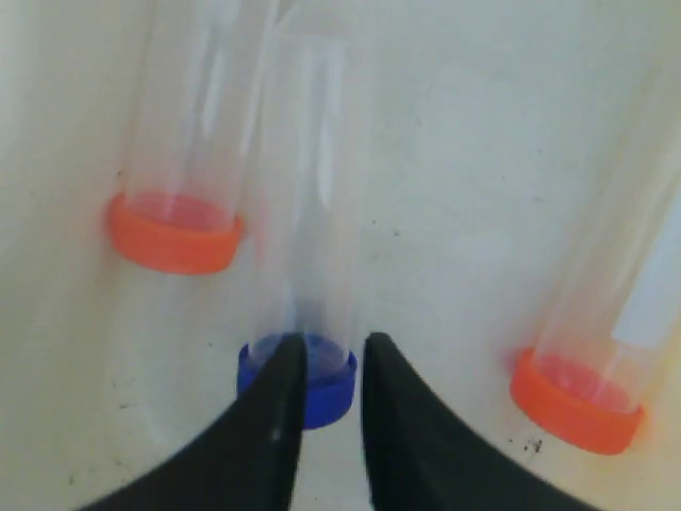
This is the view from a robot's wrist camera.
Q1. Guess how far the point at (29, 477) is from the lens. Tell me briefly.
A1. 140 millimetres.

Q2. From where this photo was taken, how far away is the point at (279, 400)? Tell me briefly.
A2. 87 millimetres.

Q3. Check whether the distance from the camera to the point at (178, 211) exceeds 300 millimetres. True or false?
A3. False

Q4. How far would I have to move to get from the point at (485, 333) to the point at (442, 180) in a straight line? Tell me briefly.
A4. Roughly 51 millimetres.

